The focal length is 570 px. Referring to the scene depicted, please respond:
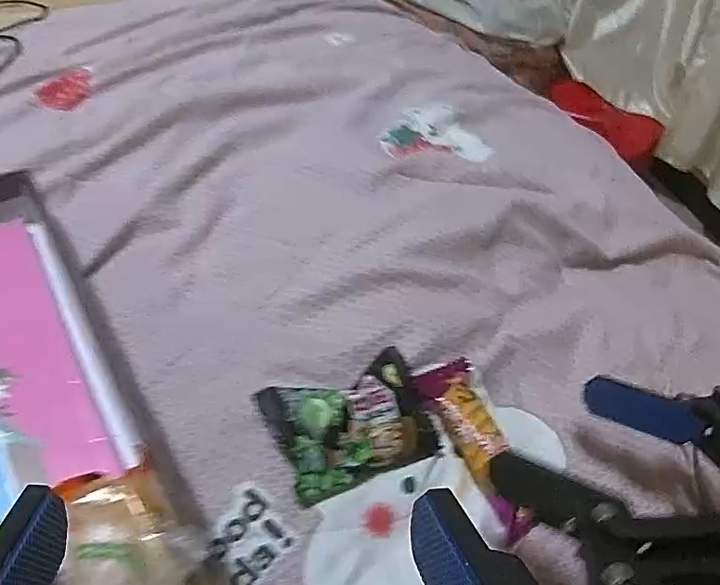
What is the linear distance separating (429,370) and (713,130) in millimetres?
1436

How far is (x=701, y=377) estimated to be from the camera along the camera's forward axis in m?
0.34

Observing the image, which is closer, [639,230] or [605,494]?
[605,494]

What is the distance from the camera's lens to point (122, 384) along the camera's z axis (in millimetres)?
222

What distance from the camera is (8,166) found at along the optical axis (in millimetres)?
330

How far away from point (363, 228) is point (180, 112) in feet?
0.56

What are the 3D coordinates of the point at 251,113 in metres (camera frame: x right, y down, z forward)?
(-0.078, -0.136, 0.415)

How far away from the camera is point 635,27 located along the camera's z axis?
4.350 feet

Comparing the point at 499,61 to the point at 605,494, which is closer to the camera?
the point at 605,494

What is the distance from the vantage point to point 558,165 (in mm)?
440

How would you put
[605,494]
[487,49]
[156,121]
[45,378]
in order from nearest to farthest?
[605,494] → [45,378] → [156,121] → [487,49]

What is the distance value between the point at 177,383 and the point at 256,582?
0.10 meters

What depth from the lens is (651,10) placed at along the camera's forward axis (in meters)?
1.28

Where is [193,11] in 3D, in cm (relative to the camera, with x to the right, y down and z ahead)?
(-16.7, -31.3, 55.9)

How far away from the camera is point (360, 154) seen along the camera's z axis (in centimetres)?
40.0

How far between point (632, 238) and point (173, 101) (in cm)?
36.1

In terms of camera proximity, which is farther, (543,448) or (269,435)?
(543,448)

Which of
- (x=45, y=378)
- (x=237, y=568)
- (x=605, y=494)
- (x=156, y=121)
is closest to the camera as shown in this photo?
(x=605, y=494)

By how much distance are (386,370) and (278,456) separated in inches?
2.41

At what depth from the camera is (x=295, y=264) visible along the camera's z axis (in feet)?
1.03

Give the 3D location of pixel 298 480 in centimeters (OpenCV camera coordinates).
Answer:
(-2.4, 7.7, 22.6)

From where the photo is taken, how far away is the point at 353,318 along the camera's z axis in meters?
0.29

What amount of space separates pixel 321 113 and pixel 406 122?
0.225 ft
